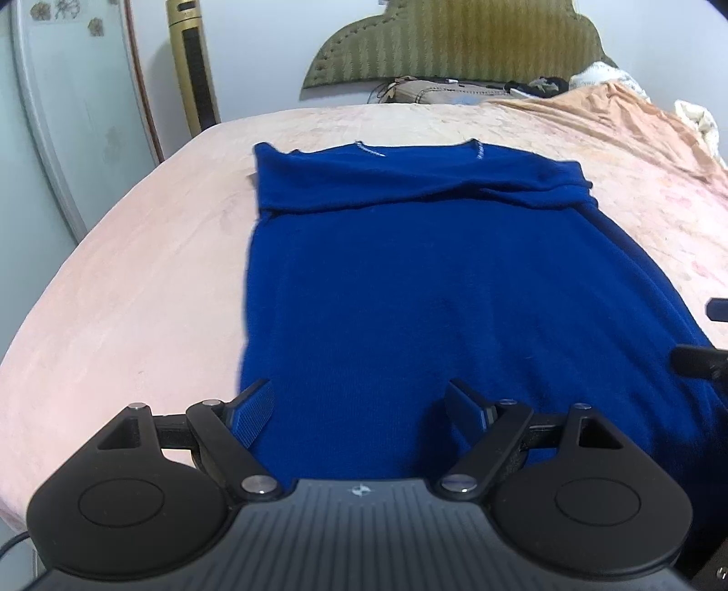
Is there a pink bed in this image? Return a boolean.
true

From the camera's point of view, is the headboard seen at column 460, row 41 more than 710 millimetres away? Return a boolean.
true

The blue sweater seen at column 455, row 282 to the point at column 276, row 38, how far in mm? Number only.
1456

